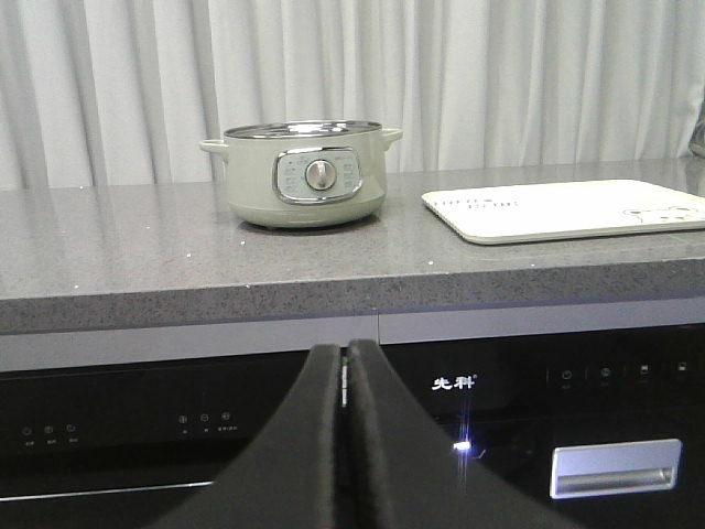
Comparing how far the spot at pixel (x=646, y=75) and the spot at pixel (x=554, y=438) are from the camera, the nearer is the spot at pixel (x=554, y=438).
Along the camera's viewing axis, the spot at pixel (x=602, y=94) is 117.8 centimetres out.
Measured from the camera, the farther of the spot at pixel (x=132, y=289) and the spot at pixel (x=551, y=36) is the spot at pixel (x=551, y=36).
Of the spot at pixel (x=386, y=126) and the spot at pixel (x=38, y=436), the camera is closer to the spot at pixel (x=38, y=436).
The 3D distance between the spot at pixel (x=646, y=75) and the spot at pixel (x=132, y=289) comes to 112.0 centimetres.
